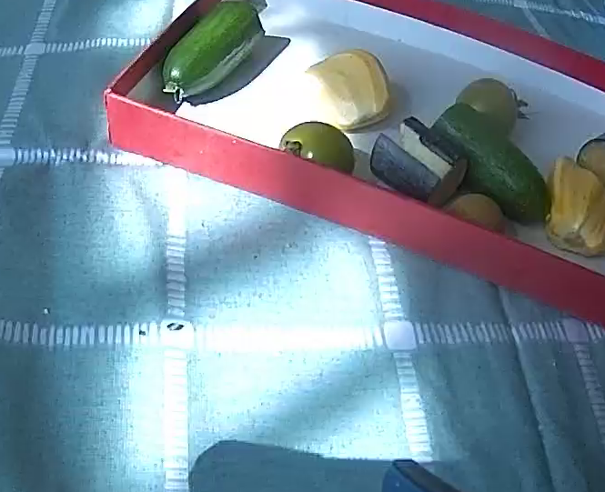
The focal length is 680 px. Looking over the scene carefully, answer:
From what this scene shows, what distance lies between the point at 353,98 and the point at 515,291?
0.125 meters

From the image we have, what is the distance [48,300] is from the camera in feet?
0.854

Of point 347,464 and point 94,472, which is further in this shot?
point 347,464

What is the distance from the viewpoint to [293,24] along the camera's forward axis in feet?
1.399

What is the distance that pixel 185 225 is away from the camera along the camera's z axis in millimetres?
297

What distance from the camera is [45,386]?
0.766 ft

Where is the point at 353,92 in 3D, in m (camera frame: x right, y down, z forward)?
(0.027, -0.079, 0.343)

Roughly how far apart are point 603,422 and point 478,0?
1.159 feet

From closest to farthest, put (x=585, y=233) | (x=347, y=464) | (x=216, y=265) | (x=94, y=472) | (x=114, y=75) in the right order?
(x=94, y=472) → (x=347, y=464) → (x=216, y=265) → (x=585, y=233) → (x=114, y=75)

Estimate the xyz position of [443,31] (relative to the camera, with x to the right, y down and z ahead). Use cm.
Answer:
(9.3, -13.7, 41.6)

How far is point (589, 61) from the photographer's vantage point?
1.305 ft

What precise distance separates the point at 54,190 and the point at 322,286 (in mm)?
131

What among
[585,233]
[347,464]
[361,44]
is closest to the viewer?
[347,464]

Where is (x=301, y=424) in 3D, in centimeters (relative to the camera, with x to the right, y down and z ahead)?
(0.1, 6.5, 24.3)

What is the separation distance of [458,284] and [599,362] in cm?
7.5

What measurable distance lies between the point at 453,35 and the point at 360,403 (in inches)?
10.45

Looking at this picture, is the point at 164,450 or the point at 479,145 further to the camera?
the point at 479,145

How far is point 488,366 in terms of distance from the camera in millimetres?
273

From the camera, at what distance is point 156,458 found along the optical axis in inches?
8.78

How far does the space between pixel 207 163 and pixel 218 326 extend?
3.28 inches

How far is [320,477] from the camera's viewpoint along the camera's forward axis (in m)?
0.230

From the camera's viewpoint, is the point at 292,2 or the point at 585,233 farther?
the point at 292,2

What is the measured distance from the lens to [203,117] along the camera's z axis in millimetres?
346
